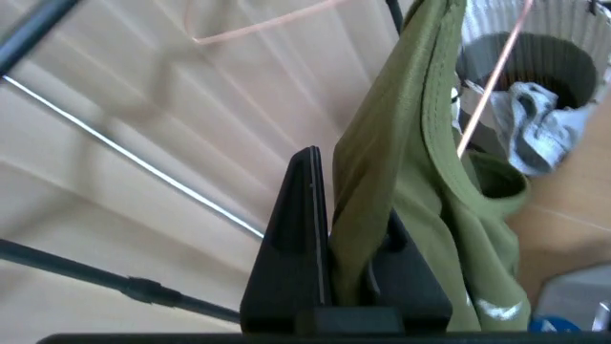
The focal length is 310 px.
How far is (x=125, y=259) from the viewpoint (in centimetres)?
63.8

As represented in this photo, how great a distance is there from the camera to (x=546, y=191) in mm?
979

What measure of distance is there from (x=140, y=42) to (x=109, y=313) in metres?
0.56

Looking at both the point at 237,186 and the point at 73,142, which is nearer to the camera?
the point at 73,142

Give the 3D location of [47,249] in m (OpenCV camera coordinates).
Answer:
(-0.429, 0.136, 0.525)

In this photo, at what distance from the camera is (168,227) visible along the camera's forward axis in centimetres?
70.5

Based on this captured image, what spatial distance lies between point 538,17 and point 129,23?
40.29 inches

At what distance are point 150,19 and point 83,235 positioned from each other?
0.41 meters

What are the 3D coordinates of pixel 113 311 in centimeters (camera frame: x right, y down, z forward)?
(-40.7, 30.6, 67.2)

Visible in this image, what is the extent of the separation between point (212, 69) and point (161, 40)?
0.11m

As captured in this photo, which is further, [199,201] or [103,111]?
[199,201]

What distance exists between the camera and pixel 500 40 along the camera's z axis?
1.01 metres

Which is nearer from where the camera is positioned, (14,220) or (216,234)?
(14,220)

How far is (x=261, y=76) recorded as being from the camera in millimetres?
747

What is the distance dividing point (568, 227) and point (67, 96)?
1.25 meters

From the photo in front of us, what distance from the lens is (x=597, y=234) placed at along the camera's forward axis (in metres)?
0.87

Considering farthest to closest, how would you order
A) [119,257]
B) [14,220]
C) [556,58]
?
[556,58] → [119,257] → [14,220]

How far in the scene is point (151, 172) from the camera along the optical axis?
604 millimetres

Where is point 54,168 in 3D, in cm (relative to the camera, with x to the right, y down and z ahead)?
(-40.8, -0.2, 51.5)

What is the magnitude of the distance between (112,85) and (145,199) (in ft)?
0.75

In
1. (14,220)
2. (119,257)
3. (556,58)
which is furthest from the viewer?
(556,58)

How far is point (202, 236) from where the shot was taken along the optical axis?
2.500 ft

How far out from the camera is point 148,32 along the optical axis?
544mm
